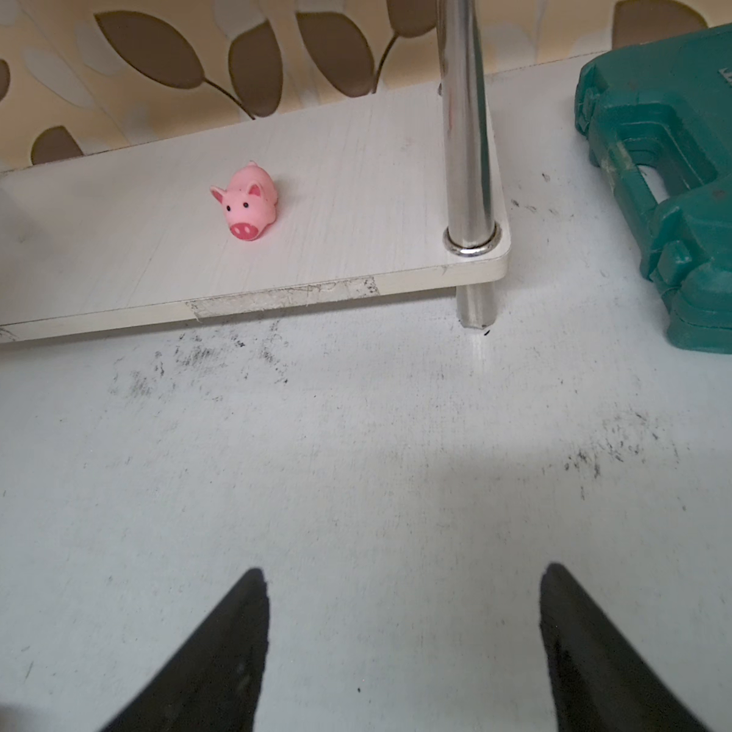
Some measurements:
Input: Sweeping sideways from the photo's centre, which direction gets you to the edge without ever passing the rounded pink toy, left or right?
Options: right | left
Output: right
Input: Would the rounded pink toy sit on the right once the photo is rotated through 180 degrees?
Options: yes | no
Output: yes
